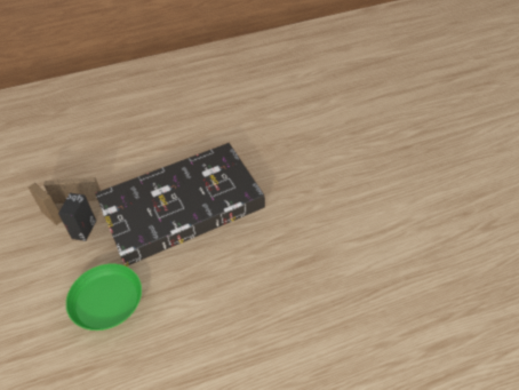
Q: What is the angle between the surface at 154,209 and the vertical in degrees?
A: 90°
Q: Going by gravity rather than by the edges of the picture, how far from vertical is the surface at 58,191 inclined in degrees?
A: 0°
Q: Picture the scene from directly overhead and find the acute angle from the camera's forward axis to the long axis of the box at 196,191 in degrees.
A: 66°
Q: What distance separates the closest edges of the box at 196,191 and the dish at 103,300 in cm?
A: 0.6 centimeters
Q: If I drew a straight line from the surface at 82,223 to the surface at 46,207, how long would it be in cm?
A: 5.5 centimeters
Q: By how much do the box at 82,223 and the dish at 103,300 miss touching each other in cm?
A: 5.8 centimeters
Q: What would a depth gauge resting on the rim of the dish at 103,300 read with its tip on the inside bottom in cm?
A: 1.3 centimeters
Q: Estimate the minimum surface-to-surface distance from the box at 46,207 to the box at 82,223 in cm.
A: 2.5 centimeters
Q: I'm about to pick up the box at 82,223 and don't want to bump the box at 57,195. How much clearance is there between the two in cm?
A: 3.1 centimeters
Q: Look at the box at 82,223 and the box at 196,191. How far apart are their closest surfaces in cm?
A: 1.2 centimeters
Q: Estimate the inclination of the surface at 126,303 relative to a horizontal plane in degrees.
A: 0°
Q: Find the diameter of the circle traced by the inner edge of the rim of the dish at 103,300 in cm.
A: 9.0 centimeters
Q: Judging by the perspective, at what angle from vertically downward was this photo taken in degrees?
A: 39°
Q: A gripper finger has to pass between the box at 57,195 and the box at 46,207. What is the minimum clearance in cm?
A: 0.8 centimeters
